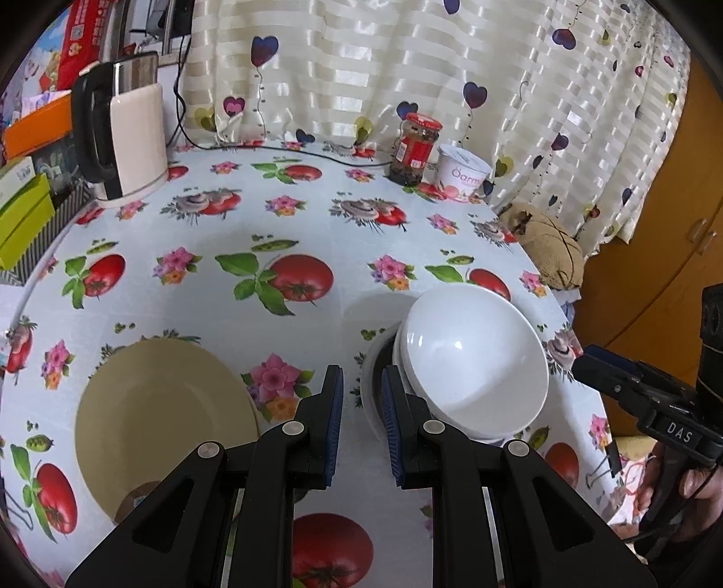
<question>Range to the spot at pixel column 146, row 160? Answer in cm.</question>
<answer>The spot at pixel column 146, row 160 is at a depth of 28.8 centimeters.</answer>
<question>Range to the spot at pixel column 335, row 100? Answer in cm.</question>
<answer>The spot at pixel column 335, row 100 is at a depth of 44.3 centimeters.</answer>
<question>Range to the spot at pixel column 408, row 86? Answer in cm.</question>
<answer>The spot at pixel column 408, row 86 is at a depth of 41.8 centimeters.</answer>
